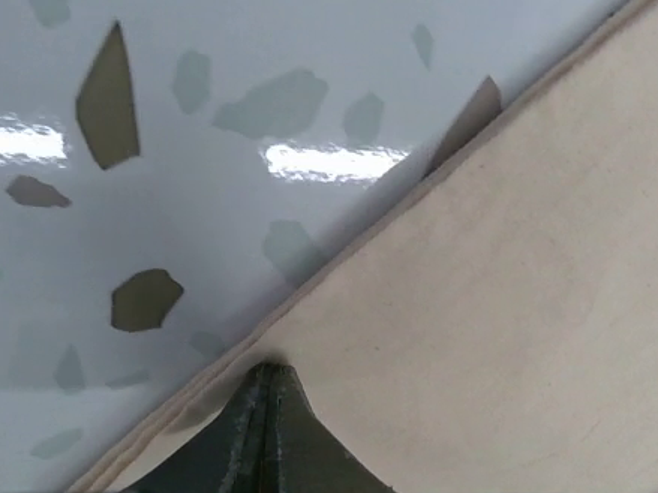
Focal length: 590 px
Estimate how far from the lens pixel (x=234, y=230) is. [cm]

Around 12.7 cm.

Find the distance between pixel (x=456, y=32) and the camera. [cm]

Around 11.7 cm.

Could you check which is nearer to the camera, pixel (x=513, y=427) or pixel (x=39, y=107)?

Pixel (x=39, y=107).

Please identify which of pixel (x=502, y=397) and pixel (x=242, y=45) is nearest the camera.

Pixel (x=242, y=45).

